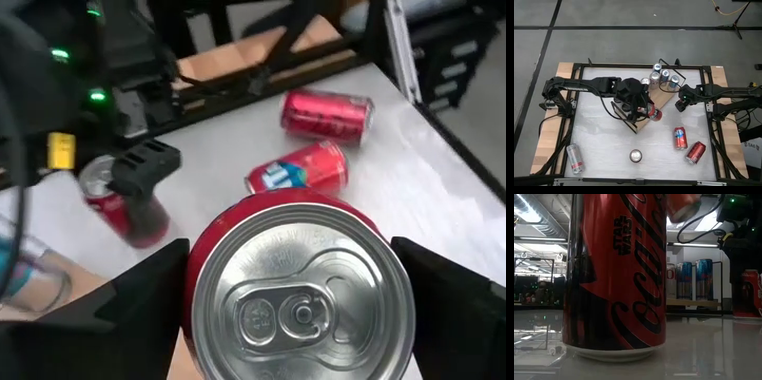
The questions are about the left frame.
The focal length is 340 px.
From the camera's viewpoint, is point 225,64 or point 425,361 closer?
point 425,361

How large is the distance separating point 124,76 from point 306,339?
443 mm

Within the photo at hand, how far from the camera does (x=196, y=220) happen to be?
452mm

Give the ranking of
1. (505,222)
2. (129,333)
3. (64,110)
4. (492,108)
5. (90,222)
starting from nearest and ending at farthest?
1. (129,333)
2. (64,110)
3. (505,222)
4. (90,222)
5. (492,108)

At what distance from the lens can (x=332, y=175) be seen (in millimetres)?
404

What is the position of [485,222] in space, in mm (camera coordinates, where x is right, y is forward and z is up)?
(275, 403, -38)

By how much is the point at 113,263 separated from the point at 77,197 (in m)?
0.132

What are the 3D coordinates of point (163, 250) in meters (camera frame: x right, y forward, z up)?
(-0.025, 0.095, -0.017)

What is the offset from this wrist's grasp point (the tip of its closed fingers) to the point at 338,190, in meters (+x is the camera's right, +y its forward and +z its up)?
(0.096, 0.310, 0.019)

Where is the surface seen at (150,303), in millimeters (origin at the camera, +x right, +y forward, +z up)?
(-21, 69, -23)

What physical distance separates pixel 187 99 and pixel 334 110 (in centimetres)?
24.8

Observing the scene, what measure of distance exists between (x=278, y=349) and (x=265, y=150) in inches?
17.13

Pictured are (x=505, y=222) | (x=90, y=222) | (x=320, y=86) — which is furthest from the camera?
(x=320, y=86)

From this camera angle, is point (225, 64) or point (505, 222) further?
point (225, 64)

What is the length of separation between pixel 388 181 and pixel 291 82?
229mm

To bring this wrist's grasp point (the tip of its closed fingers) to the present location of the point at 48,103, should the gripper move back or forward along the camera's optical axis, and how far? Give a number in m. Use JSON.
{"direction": "forward", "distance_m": 0.091}

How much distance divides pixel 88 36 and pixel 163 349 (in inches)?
9.42

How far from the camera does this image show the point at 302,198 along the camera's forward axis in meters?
0.086

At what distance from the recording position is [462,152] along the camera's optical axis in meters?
0.459

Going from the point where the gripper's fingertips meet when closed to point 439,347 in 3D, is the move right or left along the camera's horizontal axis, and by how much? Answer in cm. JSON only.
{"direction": "right", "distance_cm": 3.1}

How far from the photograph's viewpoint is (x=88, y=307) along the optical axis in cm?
6.3

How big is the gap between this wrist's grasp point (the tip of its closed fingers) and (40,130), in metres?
0.187

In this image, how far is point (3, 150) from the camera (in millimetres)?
238

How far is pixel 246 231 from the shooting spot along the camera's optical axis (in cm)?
8.2

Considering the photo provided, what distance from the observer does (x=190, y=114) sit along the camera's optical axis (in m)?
0.547

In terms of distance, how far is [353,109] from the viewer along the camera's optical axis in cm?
44.1

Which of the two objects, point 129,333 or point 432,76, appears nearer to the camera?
point 129,333
